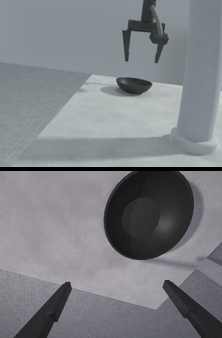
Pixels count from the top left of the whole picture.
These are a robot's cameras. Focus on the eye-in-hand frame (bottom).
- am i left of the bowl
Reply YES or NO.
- YES
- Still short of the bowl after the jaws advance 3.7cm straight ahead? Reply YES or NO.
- YES
